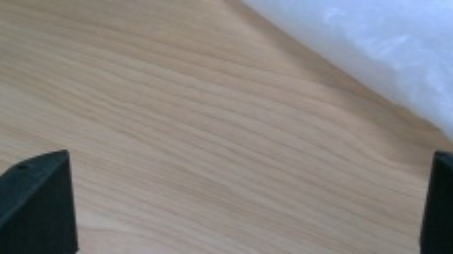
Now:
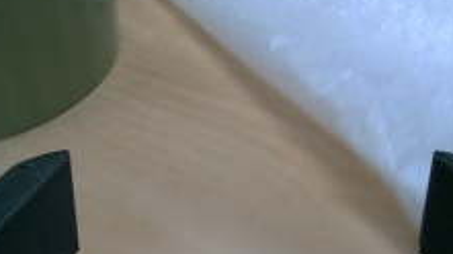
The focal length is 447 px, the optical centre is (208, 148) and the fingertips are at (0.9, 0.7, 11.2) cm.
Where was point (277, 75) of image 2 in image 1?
[332, 43]
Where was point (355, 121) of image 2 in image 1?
[414, 79]
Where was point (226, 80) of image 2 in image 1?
[279, 56]
